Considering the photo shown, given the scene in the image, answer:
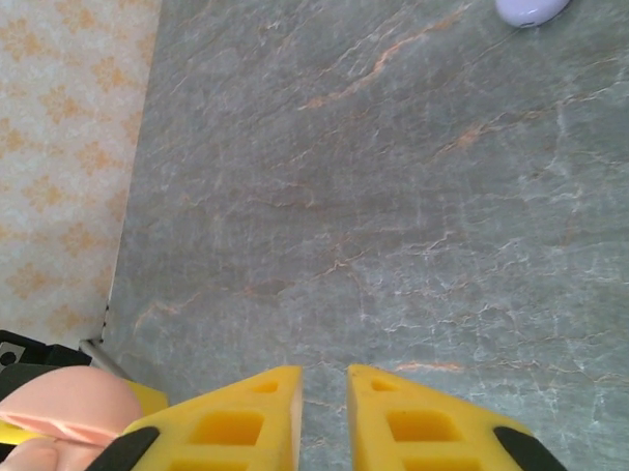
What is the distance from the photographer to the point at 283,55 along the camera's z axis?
0.441m

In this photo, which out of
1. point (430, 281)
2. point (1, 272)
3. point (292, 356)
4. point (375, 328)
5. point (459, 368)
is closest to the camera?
point (459, 368)

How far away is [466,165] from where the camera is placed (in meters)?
0.296

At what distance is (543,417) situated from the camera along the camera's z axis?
0.250 metres

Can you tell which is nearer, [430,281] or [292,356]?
[430,281]

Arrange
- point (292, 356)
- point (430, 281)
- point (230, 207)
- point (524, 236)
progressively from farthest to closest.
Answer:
point (230, 207) → point (292, 356) → point (430, 281) → point (524, 236)

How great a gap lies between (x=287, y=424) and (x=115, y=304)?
67.0 cm

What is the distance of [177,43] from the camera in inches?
23.60

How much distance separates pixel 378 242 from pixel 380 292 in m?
0.041

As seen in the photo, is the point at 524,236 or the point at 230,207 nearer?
the point at 524,236

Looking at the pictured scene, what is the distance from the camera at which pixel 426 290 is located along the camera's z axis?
308mm

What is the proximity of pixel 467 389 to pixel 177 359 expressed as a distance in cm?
37.4

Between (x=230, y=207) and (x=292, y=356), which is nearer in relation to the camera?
(x=292, y=356)

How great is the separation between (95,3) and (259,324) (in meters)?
0.593

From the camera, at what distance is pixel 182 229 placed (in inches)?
21.35

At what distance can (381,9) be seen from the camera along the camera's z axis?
359mm

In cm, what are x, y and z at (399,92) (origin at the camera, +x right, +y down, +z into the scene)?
(7.2, -12.1, 33.9)

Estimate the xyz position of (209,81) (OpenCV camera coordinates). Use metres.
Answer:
(-0.138, -0.204, 0.533)

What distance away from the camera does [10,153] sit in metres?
0.606

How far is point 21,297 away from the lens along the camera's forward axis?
25.65 inches

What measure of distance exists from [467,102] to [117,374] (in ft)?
2.024

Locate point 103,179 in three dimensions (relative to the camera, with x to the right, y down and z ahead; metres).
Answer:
(-0.367, -0.097, 0.706)

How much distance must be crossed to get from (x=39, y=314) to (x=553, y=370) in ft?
2.431
